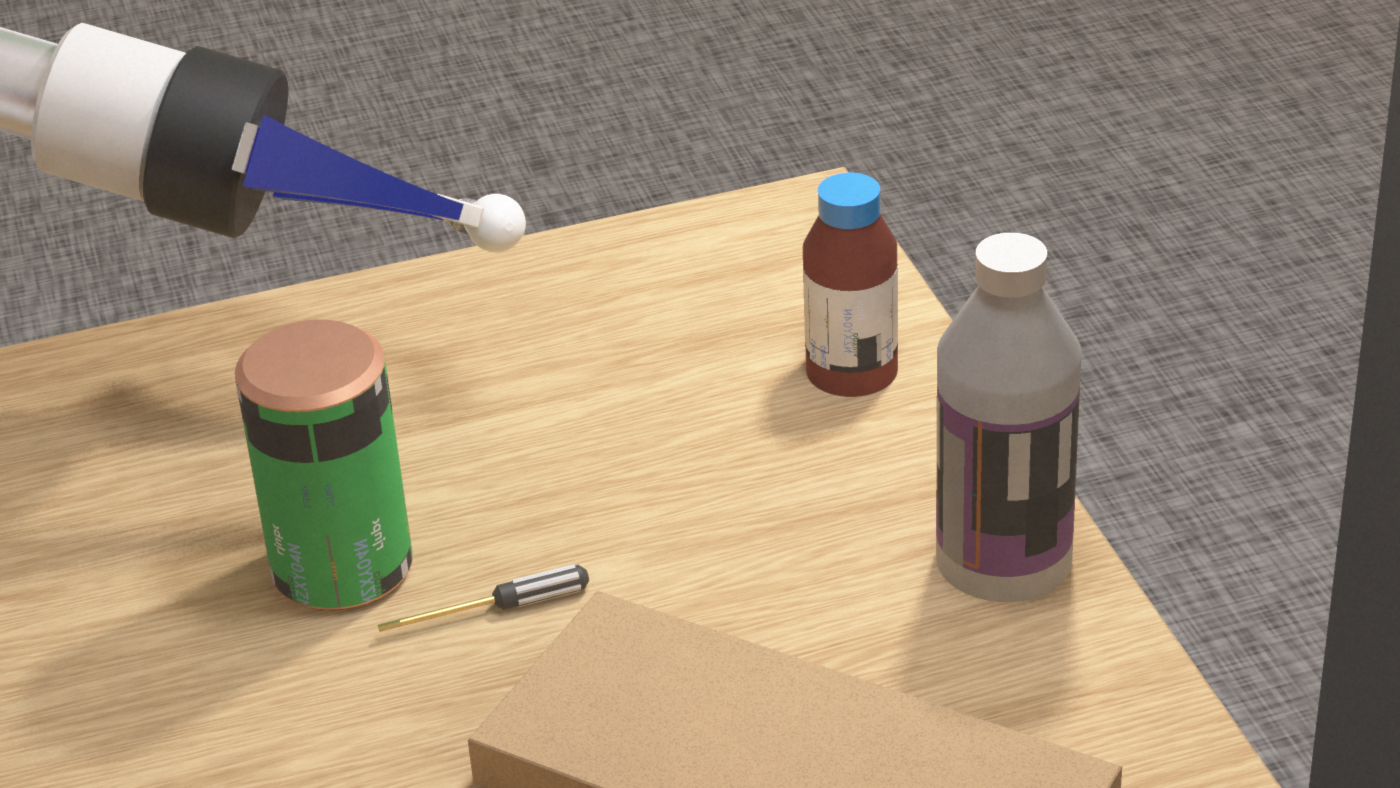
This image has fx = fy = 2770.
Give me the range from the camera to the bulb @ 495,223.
1.29 m
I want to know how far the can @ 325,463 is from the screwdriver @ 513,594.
0.11 m
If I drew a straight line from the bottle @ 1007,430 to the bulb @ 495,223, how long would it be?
0.26 m
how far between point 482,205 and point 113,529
0.24 m
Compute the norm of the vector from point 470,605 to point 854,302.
0.24 m
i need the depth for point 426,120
2.85 m
